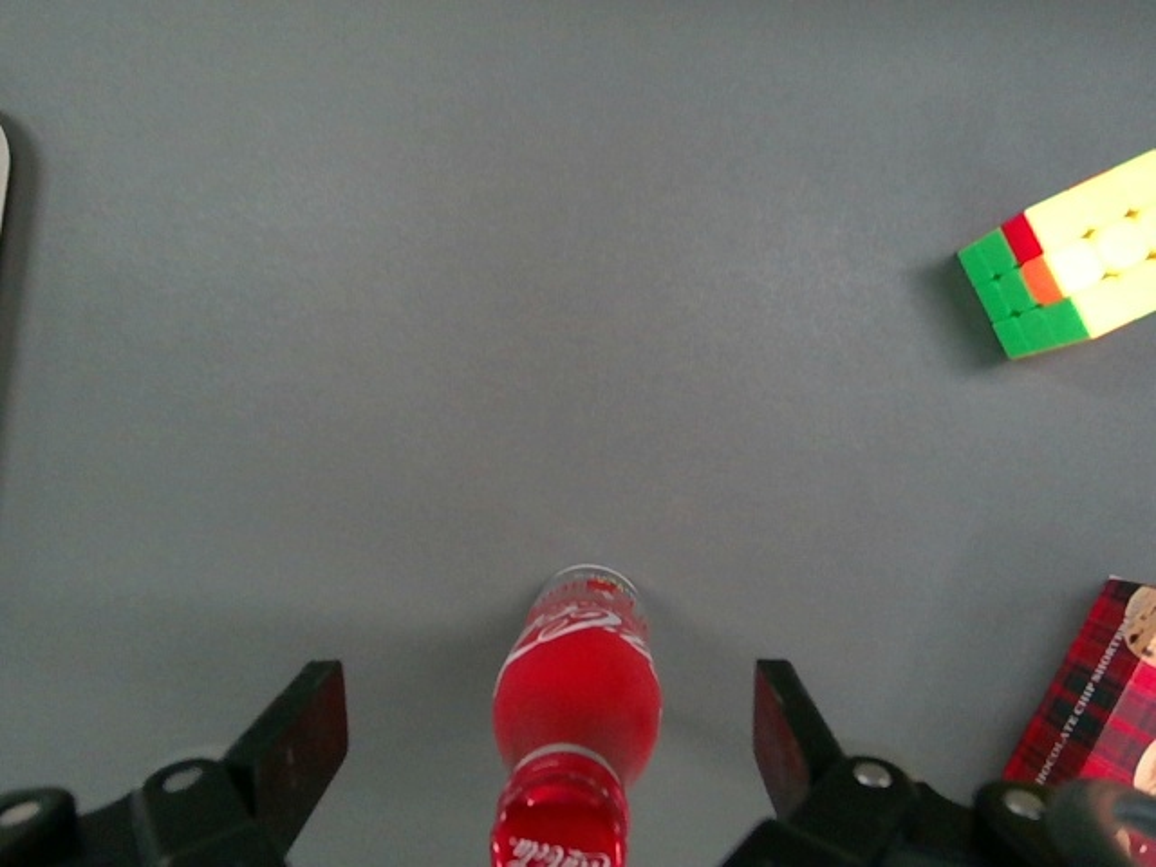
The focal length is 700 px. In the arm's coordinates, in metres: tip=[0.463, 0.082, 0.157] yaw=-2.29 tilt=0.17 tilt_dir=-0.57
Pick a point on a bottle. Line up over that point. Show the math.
Bottle: pixel (578, 698)
Spot straight below the gripper: (568, 593)
Error right in the picture ≈ 0.006 m
Error up in the picture ≈ -0.017 m
Picture right, in the arm's axes = (cos(yaw), sin(yaw)) = (cos(-2.29), sin(-2.29)) = (-0.659, -0.752)
Picture up, in the arm's axes = (-sin(yaw), cos(yaw)) = (0.752, -0.659)
Move = error right × picture right + error up × picture up = 0.006 × (-0.659, -0.752) + (-0.017) × (0.752, -0.659) = (-0.017, 0.007) m
Goal = tip + move = (0.463, 0.082) + (-0.017, 0.007) = (0.446, 0.089) m
Length of the move = √((-0.017)² + 0.007²) = 0.018 m
Lined up before the move (within 0.02 m)? 0.018 < 0.02, so yes
